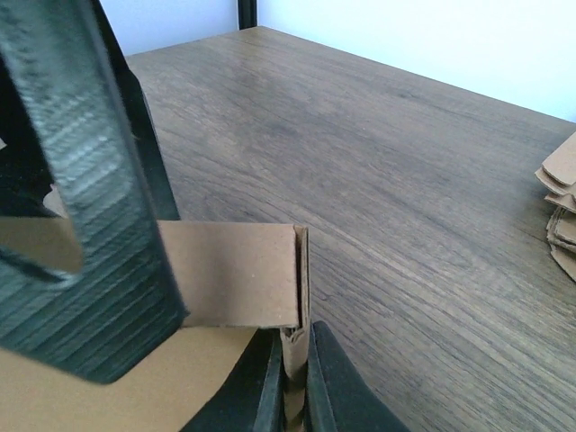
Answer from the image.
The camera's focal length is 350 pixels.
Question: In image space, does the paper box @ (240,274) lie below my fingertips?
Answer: no

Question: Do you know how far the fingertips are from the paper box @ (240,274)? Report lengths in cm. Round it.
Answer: 3 centimeters

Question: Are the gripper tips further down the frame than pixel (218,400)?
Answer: no

